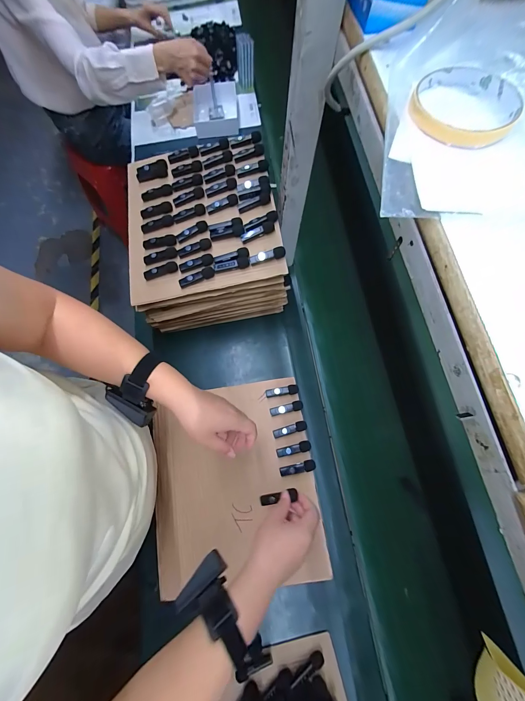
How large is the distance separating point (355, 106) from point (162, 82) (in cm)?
72.3

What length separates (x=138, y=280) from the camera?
20.76 inches

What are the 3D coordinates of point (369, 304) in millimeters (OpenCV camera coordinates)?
(265, -117, 705)

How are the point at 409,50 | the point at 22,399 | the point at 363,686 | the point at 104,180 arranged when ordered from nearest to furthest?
the point at 22,399
the point at 409,50
the point at 363,686
the point at 104,180

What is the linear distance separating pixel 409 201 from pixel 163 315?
480 mm

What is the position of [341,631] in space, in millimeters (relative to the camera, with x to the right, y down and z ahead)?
(138, 491, 503)

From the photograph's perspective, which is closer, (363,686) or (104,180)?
(363,686)

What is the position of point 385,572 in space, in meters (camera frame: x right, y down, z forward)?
(0.249, 0.449, 0.582)

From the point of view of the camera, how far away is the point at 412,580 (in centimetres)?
55.8

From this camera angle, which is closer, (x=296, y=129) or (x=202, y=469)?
(x=296, y=129)

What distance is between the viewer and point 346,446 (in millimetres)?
762

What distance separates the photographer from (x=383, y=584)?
573mm

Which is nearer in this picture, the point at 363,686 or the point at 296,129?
the point at 296,129

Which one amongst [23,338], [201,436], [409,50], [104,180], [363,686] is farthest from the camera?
[104,180]

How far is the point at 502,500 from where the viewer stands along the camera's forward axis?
188 millimetres

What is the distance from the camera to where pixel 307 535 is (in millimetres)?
384

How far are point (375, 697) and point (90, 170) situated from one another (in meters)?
1.789

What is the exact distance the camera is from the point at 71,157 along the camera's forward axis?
114.2 cm

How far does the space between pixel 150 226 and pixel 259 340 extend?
0.329 meters

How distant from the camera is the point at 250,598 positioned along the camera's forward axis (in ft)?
1.101

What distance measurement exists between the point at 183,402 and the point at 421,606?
58.8 cm

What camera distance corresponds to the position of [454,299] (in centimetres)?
19.6

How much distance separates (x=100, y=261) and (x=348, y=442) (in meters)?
1.596
